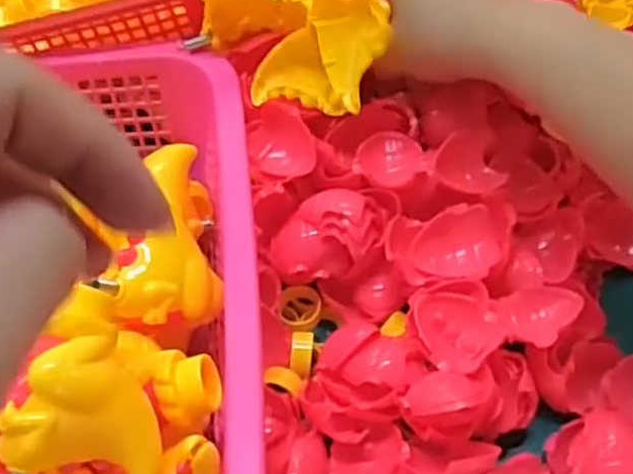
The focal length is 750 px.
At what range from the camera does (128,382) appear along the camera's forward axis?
0.282 metres

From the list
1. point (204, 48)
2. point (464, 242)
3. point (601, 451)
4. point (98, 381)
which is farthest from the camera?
point (204, 48)

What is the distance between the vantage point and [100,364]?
275mm

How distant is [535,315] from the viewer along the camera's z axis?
37.5 cm

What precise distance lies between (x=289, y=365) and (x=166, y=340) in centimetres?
7.5

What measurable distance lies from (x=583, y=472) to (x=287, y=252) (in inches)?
7.28

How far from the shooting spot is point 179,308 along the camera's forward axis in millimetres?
344

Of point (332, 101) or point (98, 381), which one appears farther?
point (332, 101)

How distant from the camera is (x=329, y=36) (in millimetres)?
413

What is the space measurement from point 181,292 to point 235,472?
0.088m

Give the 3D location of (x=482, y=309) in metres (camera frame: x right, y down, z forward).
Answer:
(0.083, 0.036, 0.374)

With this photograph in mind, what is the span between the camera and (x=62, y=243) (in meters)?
0.137

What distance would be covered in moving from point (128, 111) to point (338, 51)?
0.462 ft

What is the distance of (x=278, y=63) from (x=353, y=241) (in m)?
0.114

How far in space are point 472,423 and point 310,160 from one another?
16.1 cm

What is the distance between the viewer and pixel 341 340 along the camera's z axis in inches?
15.47

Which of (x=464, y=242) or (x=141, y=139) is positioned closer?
(x=464, y=242)

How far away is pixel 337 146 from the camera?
425mm

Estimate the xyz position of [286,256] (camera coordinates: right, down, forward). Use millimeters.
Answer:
(-16, 11, 408)

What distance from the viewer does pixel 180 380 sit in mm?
313

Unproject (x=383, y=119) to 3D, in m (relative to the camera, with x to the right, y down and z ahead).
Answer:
(0.038, -0.067, 0.423)

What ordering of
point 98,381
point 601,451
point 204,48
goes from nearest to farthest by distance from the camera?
point 98,381
point 601,451
point 204,48

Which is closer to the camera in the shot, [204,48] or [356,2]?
[356,2]
